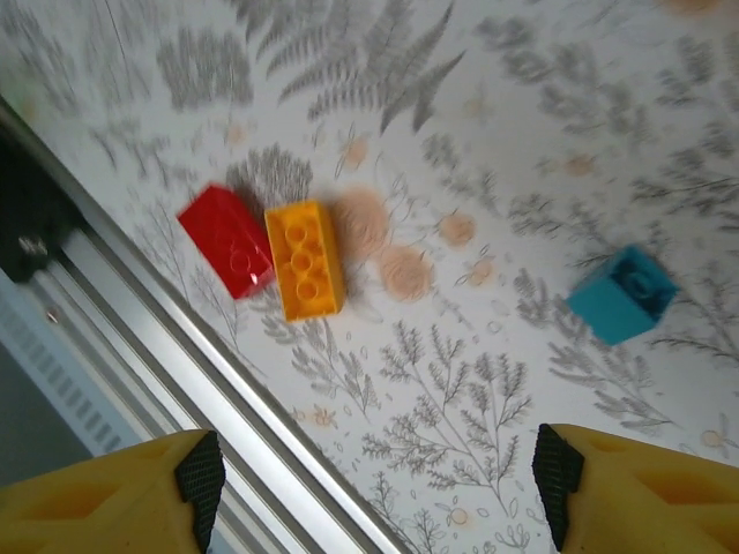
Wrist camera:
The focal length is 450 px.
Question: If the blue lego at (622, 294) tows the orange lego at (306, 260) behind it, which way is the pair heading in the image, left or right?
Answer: right

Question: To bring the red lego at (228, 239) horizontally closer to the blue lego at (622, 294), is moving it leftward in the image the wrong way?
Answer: yes

